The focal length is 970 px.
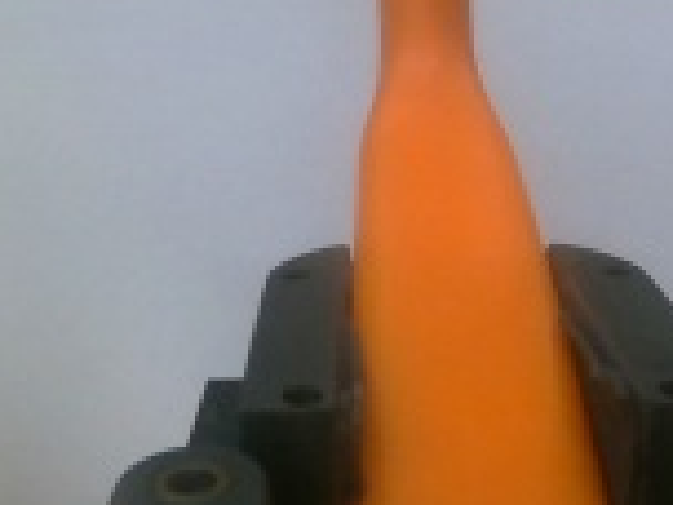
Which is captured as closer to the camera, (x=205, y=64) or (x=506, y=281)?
(x=506, y=281)

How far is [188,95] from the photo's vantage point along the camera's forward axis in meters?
0.343

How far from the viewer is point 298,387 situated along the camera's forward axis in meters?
0.081

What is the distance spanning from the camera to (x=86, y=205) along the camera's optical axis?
29.4 cm

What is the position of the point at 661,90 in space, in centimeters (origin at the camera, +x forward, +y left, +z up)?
(29.2, -10.0, 4.9)

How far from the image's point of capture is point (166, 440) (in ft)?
0.687

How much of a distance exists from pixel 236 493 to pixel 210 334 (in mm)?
168

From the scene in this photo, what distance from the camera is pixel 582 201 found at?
254 mm

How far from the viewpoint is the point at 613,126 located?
0.924 ft

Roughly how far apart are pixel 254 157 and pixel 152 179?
0.106ft

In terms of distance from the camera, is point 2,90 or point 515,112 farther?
point 2,90

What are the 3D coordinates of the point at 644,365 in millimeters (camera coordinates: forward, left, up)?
(81, -26, -10)

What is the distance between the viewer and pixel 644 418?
75 mm

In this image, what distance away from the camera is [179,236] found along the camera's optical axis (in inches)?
10.73

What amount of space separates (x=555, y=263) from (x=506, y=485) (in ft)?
0.132

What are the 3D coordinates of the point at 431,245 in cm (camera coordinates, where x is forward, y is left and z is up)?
(10.8, -1.1, 0.1)

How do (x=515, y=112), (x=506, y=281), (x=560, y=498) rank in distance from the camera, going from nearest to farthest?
(x=560, y=498) → (x=506, y=281) → (x=515, y=112)

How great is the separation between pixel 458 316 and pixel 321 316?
13 millimetres

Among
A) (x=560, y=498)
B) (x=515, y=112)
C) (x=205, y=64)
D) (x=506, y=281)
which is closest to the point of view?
(x=560, y=498)

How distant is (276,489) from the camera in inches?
3.07

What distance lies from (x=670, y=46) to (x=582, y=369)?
25.3 centimetres

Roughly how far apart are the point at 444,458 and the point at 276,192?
206 mm

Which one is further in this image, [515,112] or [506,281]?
[515,112]
